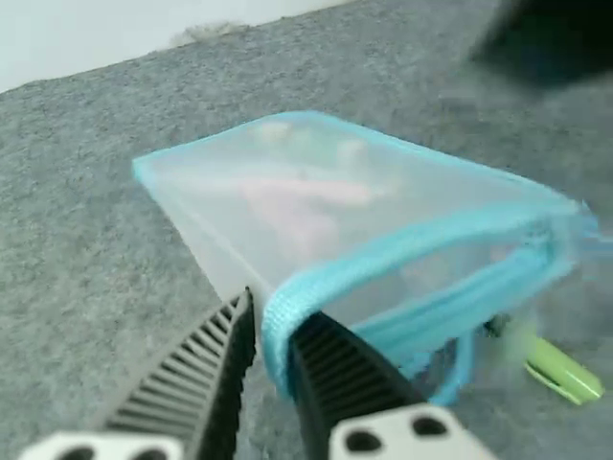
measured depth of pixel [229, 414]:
9 centimeters.
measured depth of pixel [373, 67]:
33 centimeters.
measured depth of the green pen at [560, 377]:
18 centimeters.
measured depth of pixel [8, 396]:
20 centimeters.
